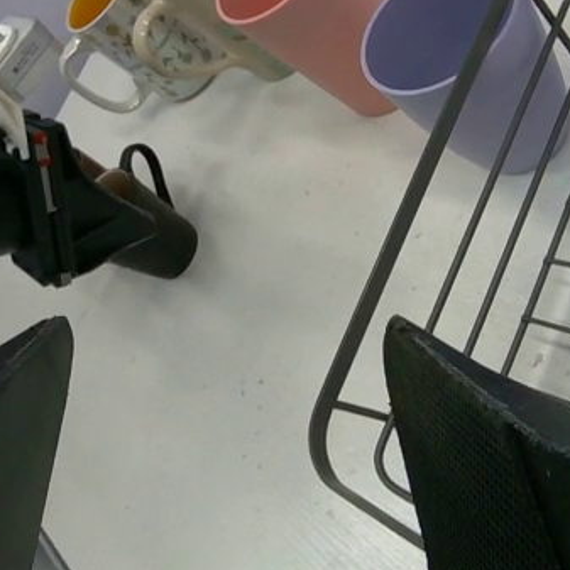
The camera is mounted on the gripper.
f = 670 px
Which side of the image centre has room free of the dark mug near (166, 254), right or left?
Right
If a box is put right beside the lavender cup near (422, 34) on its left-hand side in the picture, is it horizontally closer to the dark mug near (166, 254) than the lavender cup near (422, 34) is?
Yes
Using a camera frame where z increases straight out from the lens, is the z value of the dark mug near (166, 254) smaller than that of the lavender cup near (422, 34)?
No
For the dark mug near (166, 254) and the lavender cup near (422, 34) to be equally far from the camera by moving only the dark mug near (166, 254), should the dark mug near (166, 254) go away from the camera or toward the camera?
Toward the camera
